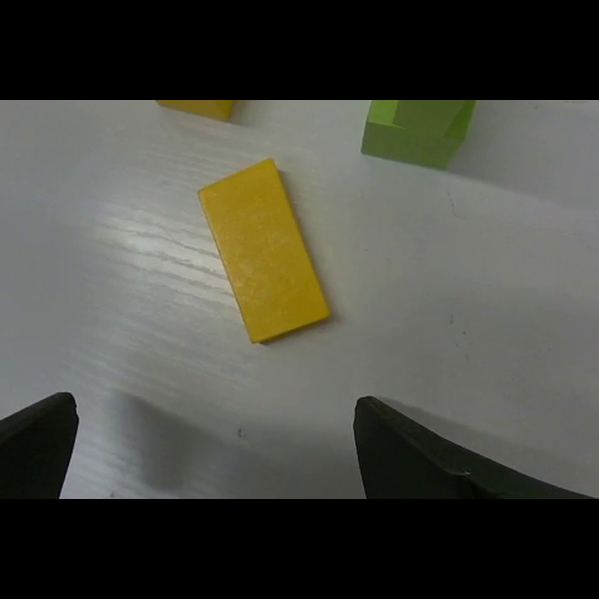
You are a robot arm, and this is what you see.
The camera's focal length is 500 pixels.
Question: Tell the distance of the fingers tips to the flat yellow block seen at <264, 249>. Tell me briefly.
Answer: Roughly 4.9 centimetres.

